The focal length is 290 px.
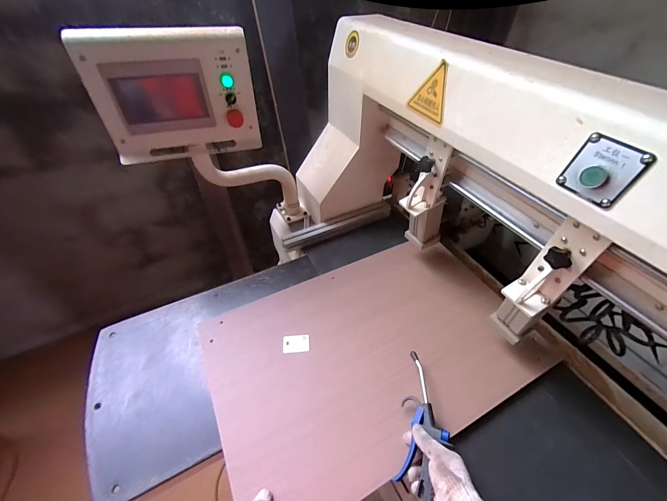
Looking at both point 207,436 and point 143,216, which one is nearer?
point 207,436

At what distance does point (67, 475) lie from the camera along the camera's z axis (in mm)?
1335

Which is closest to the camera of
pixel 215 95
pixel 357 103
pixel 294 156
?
pixel 215 95

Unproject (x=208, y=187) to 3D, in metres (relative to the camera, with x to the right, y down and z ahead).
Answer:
(-0.553, -0.280, 1.298)

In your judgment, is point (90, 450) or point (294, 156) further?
point (294, 156)

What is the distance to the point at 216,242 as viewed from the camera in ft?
5.092

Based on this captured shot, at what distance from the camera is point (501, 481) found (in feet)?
1.820

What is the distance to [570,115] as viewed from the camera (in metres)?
0.395

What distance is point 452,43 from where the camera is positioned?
0.591 m

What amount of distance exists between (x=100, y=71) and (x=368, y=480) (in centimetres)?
97.0

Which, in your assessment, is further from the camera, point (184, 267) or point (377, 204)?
point (184, 267)

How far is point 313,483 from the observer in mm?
532

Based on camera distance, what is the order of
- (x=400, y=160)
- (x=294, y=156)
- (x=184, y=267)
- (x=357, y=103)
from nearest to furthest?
(x=357, y=103) → (x=400, y=160) → (x=294, y=156) → (x=184, y=267)

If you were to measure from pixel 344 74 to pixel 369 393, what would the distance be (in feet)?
2.627

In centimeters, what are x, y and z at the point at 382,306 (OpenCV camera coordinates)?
(13.1, 14.7, 77.5)

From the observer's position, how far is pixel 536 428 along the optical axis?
23.45 inches

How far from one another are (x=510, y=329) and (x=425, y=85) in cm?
54.2

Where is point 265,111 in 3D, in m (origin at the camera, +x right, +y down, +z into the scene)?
(-0.295, -0.601, 1.262)

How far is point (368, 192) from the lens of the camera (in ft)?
3.246

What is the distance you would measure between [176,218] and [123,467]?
3.747 feet

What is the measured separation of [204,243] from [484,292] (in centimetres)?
135.3

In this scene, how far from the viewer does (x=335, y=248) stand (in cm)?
98.4

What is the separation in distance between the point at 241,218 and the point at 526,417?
1364 millimetres
